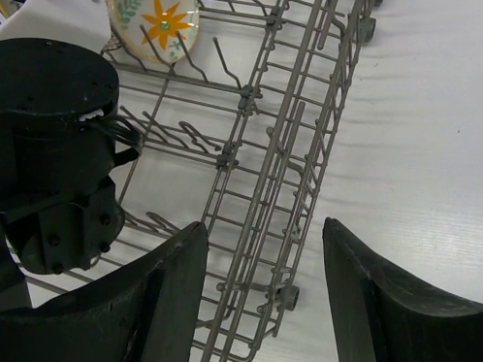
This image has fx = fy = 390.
Question: Suppose you drive the end effector forward by 70 cm. Would you still come up short of the yellow floral bowl at pixel column 152, row 1?
Answer: no

Question: How far do I shift left or right to line up with the yellow floral bowl at pixel column 152, row 1 in cm?
Answer: For the yellow floral bowl at pixel column 152, row 1: 14.8 cm to the left.

